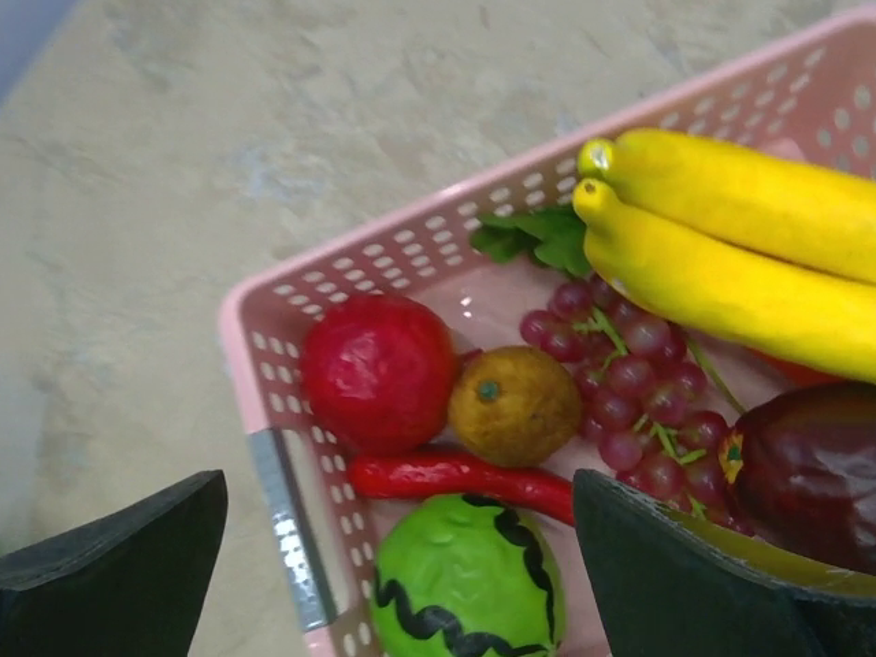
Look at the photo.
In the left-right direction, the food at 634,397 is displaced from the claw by 4.0 in right.
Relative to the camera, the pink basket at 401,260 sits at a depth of 11.1 in.
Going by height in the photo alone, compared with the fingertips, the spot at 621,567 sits lower.
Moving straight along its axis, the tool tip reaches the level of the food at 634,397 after 3.3 in.
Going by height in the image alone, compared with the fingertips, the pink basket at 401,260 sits higher.
